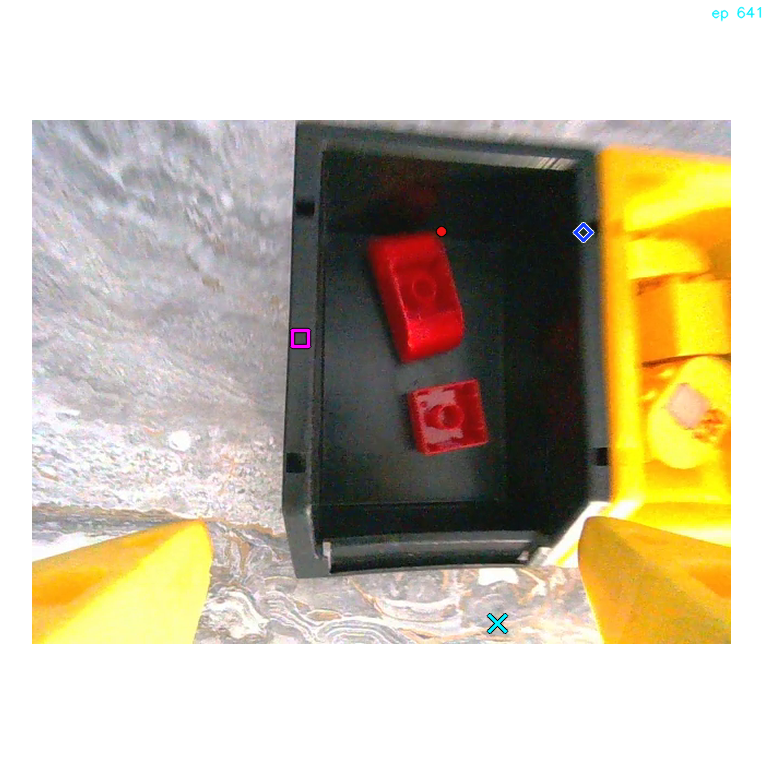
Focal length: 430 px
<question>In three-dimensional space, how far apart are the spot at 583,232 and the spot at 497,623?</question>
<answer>~20.0 cm</answer>
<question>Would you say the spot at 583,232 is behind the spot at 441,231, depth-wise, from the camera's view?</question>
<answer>nope</answer>
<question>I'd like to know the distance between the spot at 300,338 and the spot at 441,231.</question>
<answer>~11.7 cm</answer>
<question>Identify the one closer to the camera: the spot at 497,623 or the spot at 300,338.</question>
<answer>the spot at 300,338</answer>
